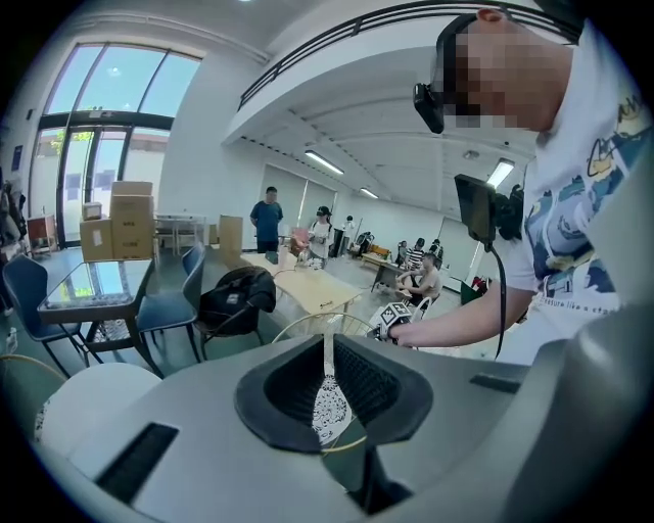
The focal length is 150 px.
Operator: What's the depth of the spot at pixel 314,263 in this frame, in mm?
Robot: 2057mm.
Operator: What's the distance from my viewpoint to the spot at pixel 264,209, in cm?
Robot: 249.9cm.
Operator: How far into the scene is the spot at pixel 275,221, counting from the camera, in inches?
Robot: 104.1in.
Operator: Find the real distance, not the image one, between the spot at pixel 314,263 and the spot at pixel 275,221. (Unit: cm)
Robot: 121.7cm.
